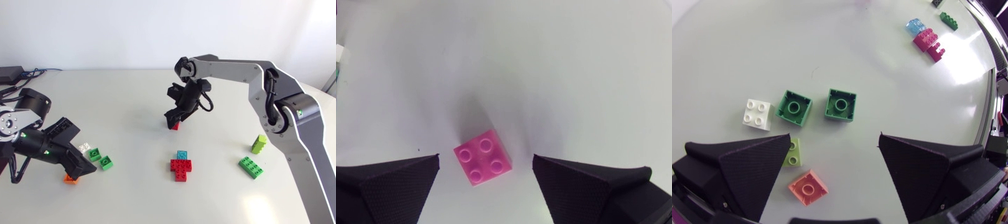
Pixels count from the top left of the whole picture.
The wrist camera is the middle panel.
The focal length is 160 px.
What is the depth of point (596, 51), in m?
0.11
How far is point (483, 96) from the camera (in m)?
0.13
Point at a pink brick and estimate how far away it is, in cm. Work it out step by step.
Location: (483, 158)
Opposite edges: (473, 137), (493, 178)
Apparent size = √((493 - 473)² + (178 - 137)²) = 46 px
Actual size ≈ 3.1 cm
Distance from the camera = focal length × actual size / apparent size = 160 × 3.1 / 46 = 10.8 cm
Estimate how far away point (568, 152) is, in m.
0.11
